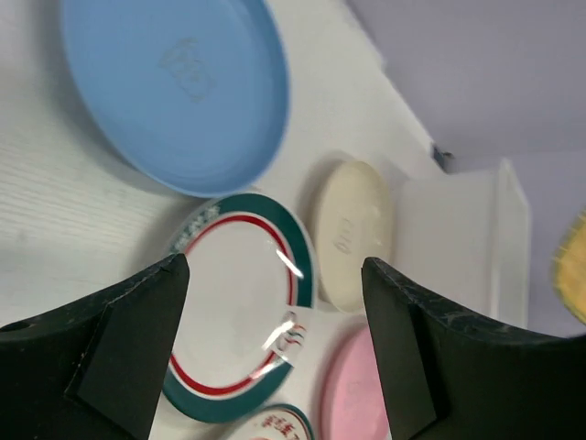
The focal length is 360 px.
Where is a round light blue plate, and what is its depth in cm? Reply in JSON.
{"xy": [179, 78], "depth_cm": 28.1}
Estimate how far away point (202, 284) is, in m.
0.30
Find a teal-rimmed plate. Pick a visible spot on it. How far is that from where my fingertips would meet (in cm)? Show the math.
Where the fingertips would meet: at (273, 264), depth ~ 14.9 cm
Teal-rimmed plate: at (243, 330), depth ~ 34.1 cm
Ahead = object depth - fingertip depth = 34.1 - 14.9 = 19.2 cm
Right of the fingertips ~ -3.5 cm
Down from the fingertips ~ 8.5 cm
Total distance = sqrt(ahead**2 + right**2 + down**2) = sqrt(19.2**2 + (-3.5)**2 + 8.5**2) = 21.3 cm
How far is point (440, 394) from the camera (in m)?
0.07
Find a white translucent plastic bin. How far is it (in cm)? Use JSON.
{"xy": [462, 229], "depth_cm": 48.5}
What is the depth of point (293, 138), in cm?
39.3
